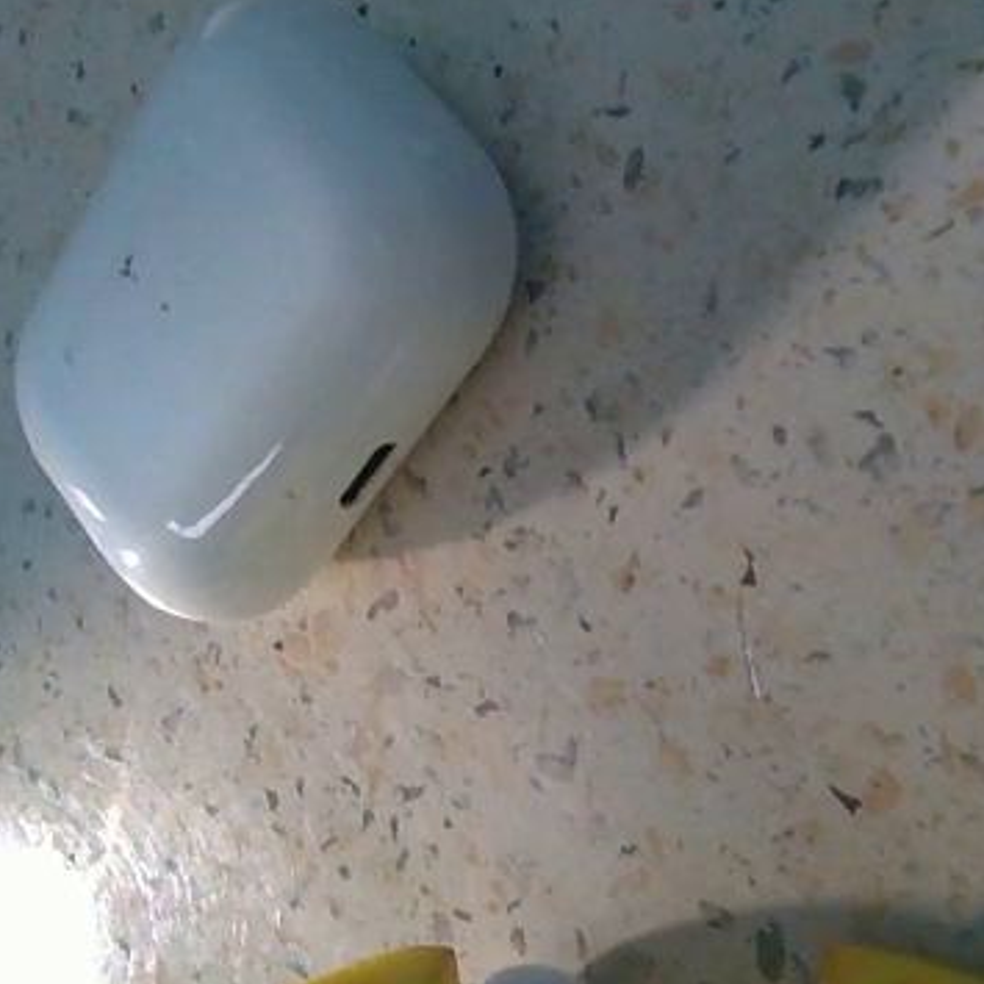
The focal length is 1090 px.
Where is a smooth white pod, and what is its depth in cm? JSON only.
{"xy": [264, 297], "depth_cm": 9.6}
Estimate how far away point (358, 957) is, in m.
0.122
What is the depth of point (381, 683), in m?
0.119
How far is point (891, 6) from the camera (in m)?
0.089
